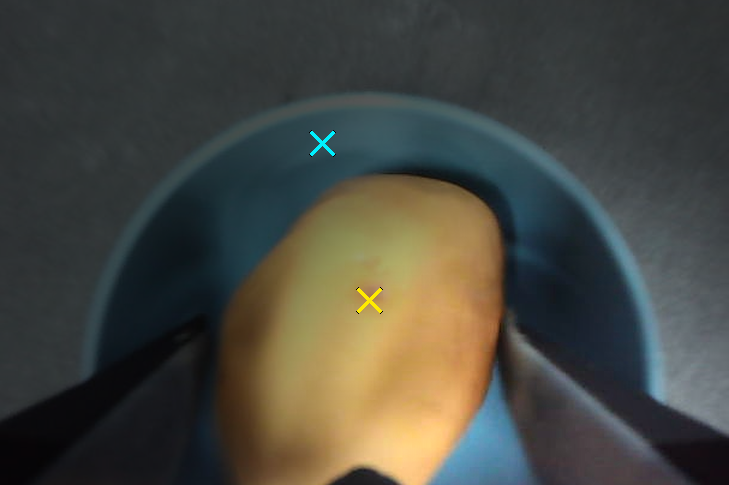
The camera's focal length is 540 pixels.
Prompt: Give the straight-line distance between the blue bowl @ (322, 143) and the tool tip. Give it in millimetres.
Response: About 47 mm from the blue bowl @ (322, 143).

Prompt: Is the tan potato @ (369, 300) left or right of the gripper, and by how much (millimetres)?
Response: Probably 3 mm to the right.

